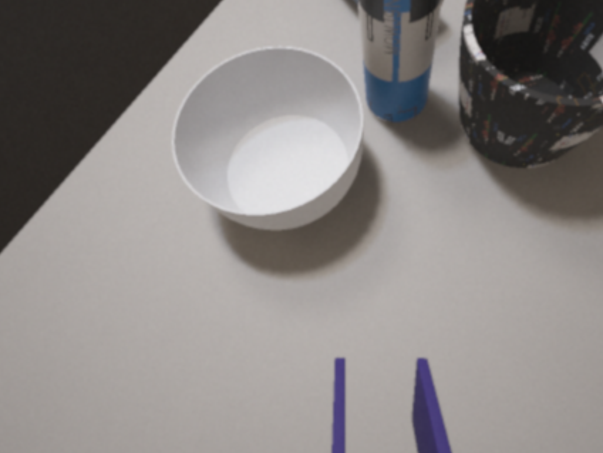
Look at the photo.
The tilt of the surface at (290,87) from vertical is 15 deg.
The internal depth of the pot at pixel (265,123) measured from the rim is 2.6 inches.
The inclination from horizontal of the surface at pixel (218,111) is 79 deg.
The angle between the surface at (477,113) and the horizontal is 82 deg.
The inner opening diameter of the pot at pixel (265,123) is 5.1 inches.
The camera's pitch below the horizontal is 68 deg.
